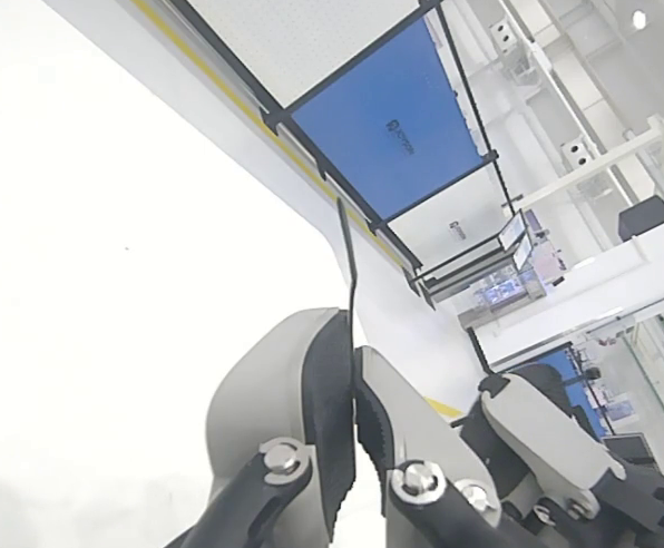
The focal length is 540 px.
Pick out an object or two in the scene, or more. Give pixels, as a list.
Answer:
- thin black zip tie strip [353,287]

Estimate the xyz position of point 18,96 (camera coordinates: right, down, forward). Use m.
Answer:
(-0.202, -0.112, 0.354)

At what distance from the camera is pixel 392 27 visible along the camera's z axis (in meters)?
2.558

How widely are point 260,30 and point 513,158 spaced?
427.8 cm

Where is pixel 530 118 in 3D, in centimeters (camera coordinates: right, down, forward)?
(234.8, -178.6, 609.7)

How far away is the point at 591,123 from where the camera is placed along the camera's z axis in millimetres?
6011

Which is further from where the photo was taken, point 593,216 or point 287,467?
point 593,216

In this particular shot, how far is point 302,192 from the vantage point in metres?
2.776

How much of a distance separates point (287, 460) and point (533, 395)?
116mm

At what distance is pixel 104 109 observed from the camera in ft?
1.424

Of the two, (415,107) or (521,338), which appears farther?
(521,338)

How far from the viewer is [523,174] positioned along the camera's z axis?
232.80 inches

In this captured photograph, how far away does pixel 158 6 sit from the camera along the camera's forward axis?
7.299 ft

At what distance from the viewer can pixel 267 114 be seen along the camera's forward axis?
2.787 meters

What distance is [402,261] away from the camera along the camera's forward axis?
155.56 inches

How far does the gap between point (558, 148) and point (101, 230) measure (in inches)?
250.27

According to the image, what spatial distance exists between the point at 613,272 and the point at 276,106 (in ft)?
9.514

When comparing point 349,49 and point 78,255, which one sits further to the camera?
point 349,49
